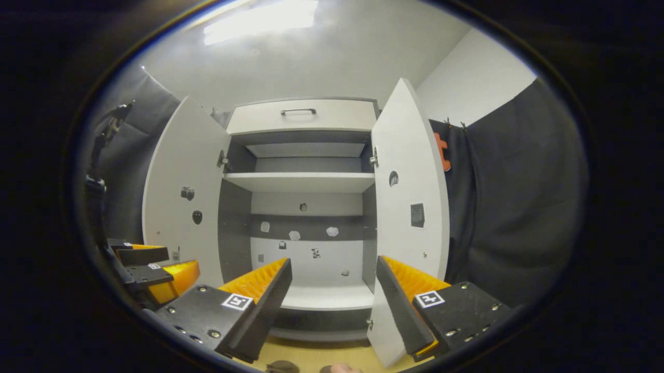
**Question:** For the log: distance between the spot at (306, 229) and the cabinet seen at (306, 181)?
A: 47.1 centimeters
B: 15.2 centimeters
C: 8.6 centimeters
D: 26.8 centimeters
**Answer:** D

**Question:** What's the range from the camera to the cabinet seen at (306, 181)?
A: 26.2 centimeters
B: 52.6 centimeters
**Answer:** B

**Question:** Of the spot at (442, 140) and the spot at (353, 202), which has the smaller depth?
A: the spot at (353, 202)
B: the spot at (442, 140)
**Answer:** A

